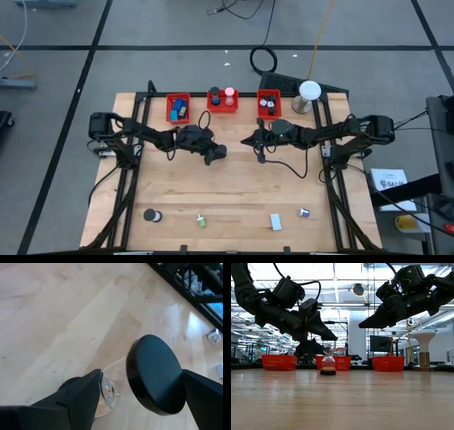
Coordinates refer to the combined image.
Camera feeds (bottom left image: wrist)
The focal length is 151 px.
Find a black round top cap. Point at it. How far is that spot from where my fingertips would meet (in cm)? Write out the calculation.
Where the fingertips would meet: pixel (140, 374), depth ≈ 11.0 cm
Black round top cap: pixel (155, 374), depth ≈ 8.6 cm
Ahead = object depth - fingertip depth = 8.6 - 11.0 = -2.4 cm
Right of the fingertips ≈ 0.7 cm
Down from the fingertips ≈ -0.4 cm
Distance = √(ahead² + right² + down²) = √((-2.4)² + 0.7² + (-0.4)²) = 2.5 cm
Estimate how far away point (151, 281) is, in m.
0.41
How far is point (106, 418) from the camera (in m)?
0.16
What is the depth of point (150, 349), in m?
0.10
